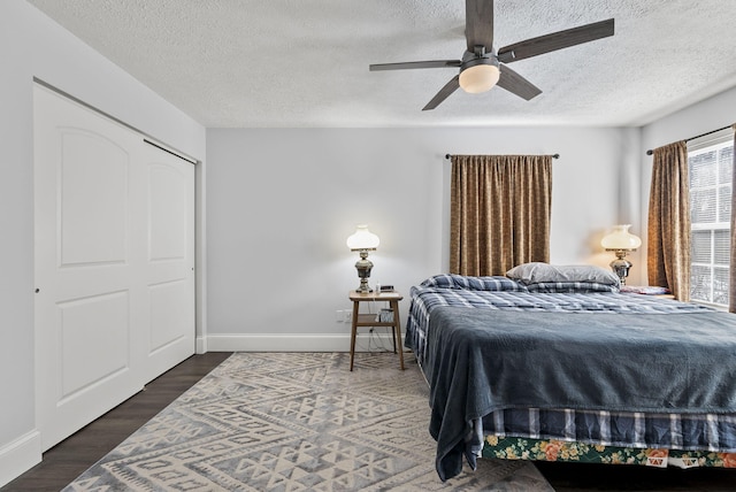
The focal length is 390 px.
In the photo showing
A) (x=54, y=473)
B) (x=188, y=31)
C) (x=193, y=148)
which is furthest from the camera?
(x=193, y=148)

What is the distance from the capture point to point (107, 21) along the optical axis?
2158 mm

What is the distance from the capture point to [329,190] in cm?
414

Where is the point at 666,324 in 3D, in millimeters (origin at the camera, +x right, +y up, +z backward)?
(1568, -414, -2041)

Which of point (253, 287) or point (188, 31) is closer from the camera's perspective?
point (188, 31)

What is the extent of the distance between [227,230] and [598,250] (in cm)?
393

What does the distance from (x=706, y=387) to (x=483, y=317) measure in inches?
38.3

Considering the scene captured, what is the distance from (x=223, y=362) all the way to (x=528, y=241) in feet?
10.7

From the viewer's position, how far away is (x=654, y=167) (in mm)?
3779

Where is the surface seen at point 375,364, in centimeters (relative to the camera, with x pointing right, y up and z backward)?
(7, -113, -367)

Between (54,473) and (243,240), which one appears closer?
(54,473)

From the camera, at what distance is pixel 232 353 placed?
4.05m

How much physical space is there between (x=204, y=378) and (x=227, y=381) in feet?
0.73

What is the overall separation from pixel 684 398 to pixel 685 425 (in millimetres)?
134

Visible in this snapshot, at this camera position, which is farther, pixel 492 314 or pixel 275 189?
pixel 275 189

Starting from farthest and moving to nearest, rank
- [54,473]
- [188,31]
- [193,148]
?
[193,148]
[188,31]
[54,473]

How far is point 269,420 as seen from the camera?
2.50m

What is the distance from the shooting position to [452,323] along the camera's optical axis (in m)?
2.07

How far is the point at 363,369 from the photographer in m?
3.53

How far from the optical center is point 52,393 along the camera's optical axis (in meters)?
2.17

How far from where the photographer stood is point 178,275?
3.68 metres

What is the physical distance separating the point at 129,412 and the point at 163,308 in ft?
3.24

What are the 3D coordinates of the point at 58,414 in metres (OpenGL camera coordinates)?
(-1.77, -0.96, -2.21)
